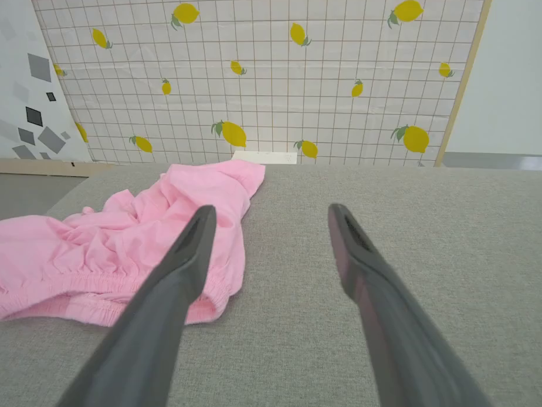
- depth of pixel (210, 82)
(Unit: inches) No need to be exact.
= 34
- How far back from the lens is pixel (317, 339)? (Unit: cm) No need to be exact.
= 22
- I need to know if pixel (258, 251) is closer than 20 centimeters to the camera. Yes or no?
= No.
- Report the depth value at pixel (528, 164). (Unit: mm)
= 1088
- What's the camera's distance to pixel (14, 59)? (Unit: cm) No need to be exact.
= 85
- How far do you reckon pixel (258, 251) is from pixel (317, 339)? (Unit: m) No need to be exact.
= 0.10
